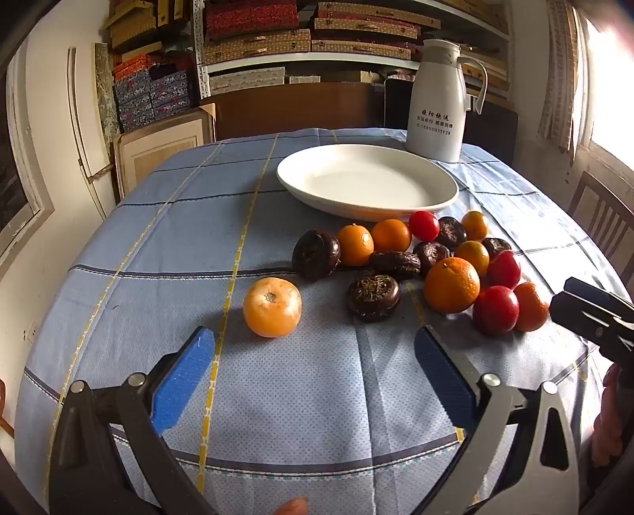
Question: width of the dark wrinkled fruit at (373, 297)?
Answer: The width across the dark wrinkled fruit at (373, 297) works out to 4.1 centimetres.

Question: What distance separates the white jug from the camera?
Answer: The range from the camera to the white jug is 39.2 centimetres.

Question: From the camera's point of view, is the dark brown round fruit at (401, 265) or the white plate farther away?
Answer: Checking the white plate against the dark brown round fruit at (401, 265), the farther from the camera turns out to be the white plate.

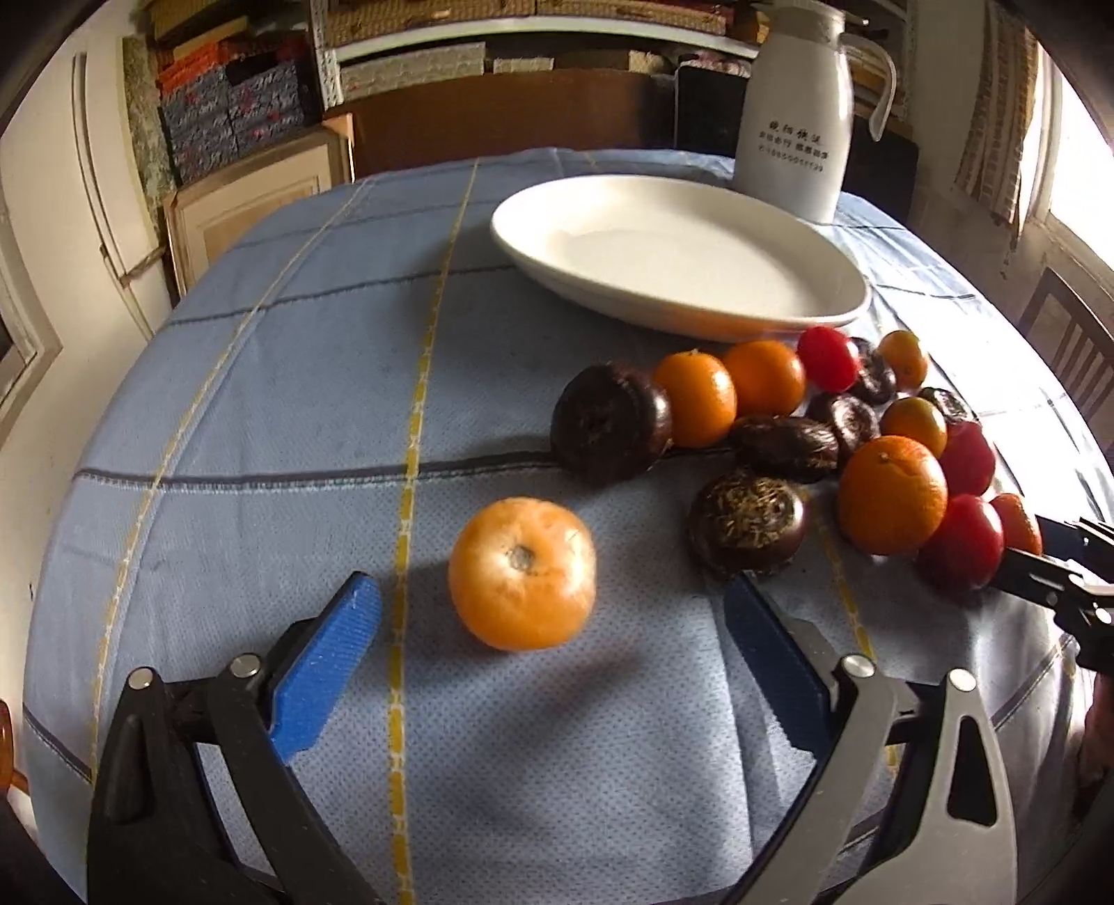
Question: What distance separates the dark wrinkled fruit at (613, 422) from the camera?
Answer: The range from the camera to the dark wrinkled fruit at (613, 422) is 14.3 centimetres.

Question: From the camera's point of view, is the white jug or the white plate farther away?
Answer: Checking the white plate against the white jug, the farther from the camera turns out to be the white jug.

